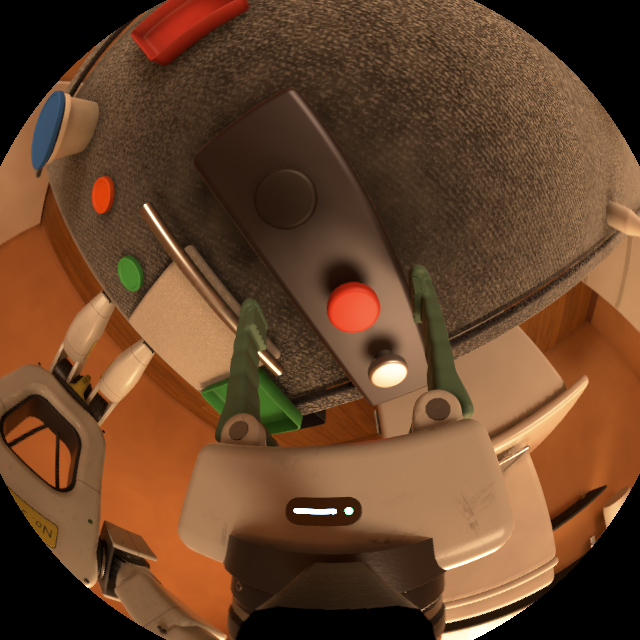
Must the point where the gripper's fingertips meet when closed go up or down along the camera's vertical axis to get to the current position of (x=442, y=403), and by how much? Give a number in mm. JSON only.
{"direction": "down", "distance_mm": 48}

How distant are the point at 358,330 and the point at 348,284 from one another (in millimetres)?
41

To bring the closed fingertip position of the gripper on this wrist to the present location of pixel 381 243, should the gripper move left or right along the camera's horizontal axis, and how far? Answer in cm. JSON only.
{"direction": "right", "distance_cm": 4.0}

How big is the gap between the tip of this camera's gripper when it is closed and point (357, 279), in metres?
0.029

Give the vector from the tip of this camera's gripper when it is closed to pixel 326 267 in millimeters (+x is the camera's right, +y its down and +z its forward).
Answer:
(-6, -26, 4)

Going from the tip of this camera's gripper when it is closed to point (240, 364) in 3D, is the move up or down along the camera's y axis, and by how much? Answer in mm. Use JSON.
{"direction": "down", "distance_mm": 44}

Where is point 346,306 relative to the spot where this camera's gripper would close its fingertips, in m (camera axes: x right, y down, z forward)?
(0.009, 0.009, -0.010)

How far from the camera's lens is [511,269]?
19.8 cm

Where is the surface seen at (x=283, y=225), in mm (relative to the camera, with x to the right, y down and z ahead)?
(-24, -63, 131)

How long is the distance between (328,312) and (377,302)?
0.130ft

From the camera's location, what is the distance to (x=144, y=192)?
15.7cm

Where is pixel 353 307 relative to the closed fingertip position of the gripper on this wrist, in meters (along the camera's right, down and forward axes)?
(0.015, 0.009, -0.010)

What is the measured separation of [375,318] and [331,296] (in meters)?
0.041

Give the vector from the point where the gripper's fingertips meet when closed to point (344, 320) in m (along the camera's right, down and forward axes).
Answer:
(0.009, 0.020, -0.002)

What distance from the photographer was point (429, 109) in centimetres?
11.2

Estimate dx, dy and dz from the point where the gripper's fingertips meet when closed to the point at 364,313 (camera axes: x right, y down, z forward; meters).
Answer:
(0.024, 0.014, -0.007)

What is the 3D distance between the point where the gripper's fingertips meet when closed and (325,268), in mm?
26

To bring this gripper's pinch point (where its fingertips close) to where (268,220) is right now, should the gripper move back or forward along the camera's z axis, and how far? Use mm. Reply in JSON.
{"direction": "back", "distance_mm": 46}

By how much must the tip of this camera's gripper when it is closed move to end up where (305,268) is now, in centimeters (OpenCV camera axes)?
(-2.4, -2.5, 0.5)

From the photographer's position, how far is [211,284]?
8.34 inches
